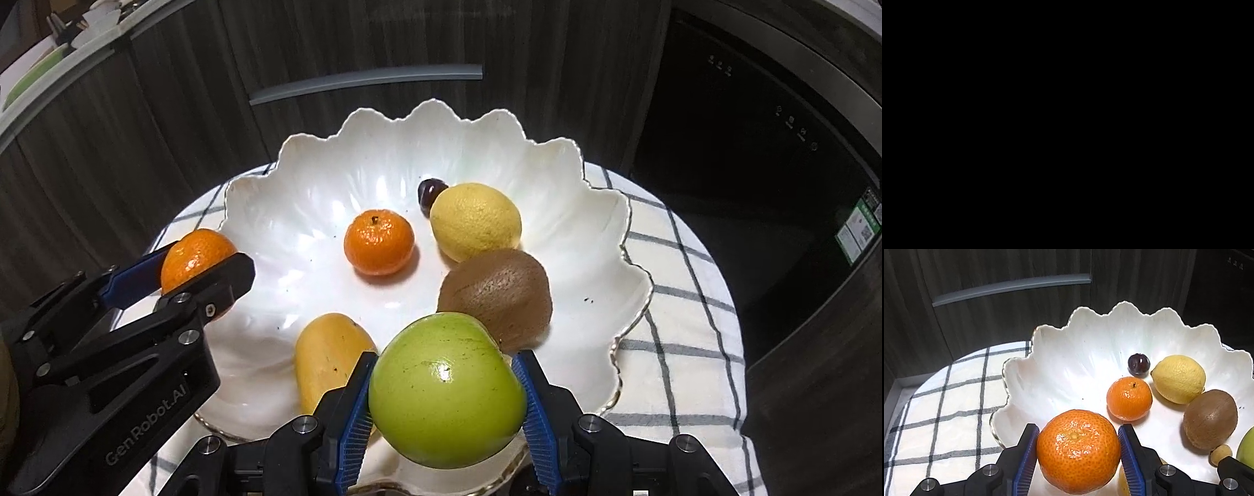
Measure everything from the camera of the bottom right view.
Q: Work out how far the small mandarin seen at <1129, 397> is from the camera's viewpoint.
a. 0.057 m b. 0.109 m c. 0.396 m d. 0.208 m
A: d
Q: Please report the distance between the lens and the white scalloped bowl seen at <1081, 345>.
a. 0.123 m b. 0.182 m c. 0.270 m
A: c
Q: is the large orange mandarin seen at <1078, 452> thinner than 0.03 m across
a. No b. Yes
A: a
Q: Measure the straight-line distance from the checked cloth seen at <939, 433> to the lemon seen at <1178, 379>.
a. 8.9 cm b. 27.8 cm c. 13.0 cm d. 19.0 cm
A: b
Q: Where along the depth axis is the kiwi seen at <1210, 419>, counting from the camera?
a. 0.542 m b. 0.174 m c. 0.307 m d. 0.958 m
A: b
